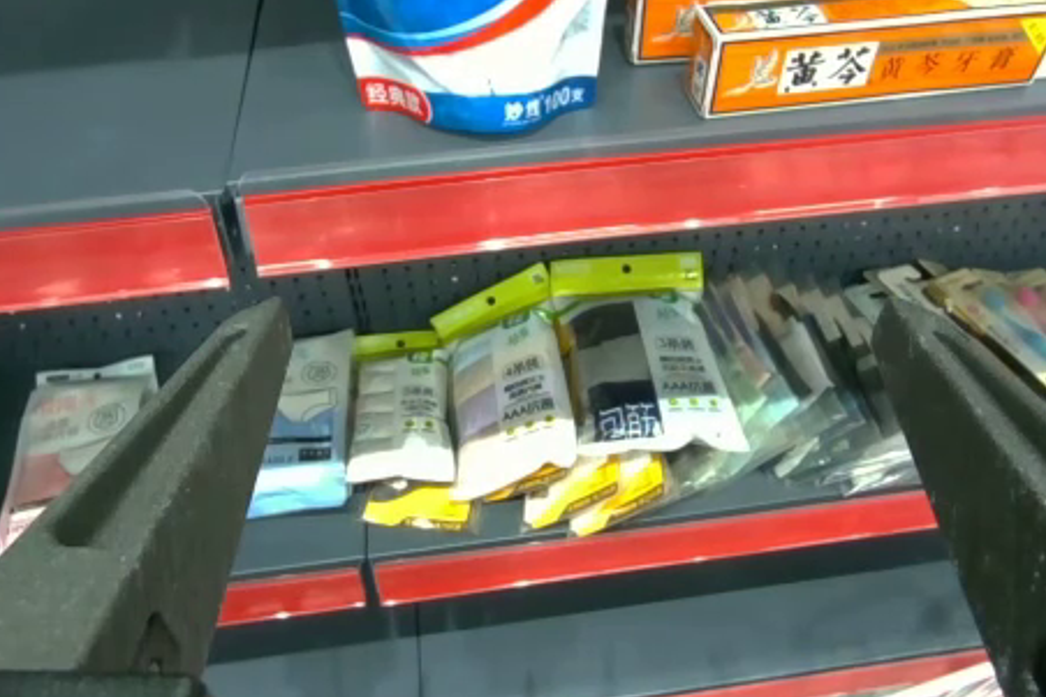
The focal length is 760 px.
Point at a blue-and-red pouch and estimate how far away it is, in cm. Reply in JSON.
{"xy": [466, 28], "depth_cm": 34.0}
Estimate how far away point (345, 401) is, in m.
0.715
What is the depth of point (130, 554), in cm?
8.3
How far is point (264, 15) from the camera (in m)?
0.479
